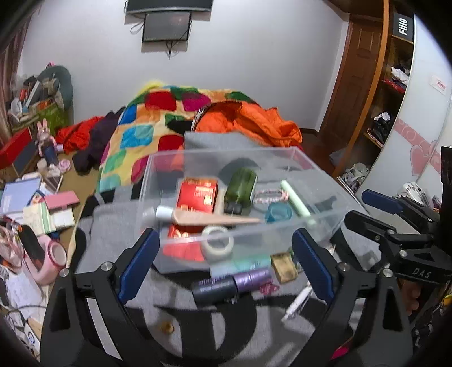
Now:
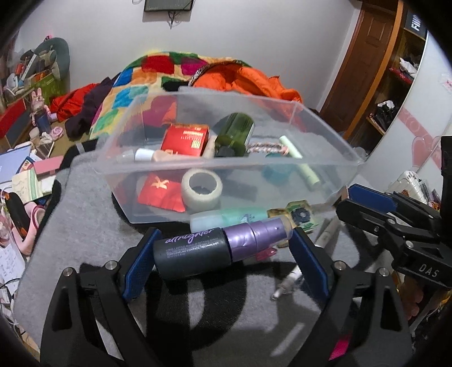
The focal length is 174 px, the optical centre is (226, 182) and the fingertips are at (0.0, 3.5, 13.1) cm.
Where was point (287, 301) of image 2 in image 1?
[288, 325]
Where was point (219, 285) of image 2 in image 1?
[236, 316]
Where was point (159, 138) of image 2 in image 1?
[173, 190]
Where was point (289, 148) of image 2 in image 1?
[289, 193]
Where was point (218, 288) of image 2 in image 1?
[235, 318]
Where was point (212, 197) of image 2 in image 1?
[226, 251]
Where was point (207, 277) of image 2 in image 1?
[226, 311]
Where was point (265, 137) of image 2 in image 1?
[267, 182]
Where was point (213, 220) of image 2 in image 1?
[228, 268]
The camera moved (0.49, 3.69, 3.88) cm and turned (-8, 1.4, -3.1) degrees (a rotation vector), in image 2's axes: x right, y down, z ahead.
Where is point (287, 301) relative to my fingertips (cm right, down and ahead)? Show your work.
In image 1: (288, 325)
Lens distortion: too large to triangulate
Depth ≈ 11.4 cm
Right of the camera ≈ 5.1 cm
Down from the camera ≈ 10.0 cm
From the fingertips = (right, down, depth) − fingertips = (5.1, 10.0, 11.4) − (0.0, 3.5, 13.1) = (5.1, 6.5, -1.7) cm
Would the fingertips close on that exact spot? no
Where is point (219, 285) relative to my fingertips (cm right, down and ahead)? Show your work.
In image 1: (236, 316)
Lens distortion: too large to triangulate
Depth ≈ 12.0 cm
Right of the camera ≈ -0.5 cm
Down from the camera ≈ 8.2 cm
From the fingertips = (right, down, depth) − fingertips = (-0.5, 8.2, 12.0) − (0.0, 3.5, 13.1) = (-0.5, 4.7, -1.1) cm
Would the fingertips close on that exact spot? no
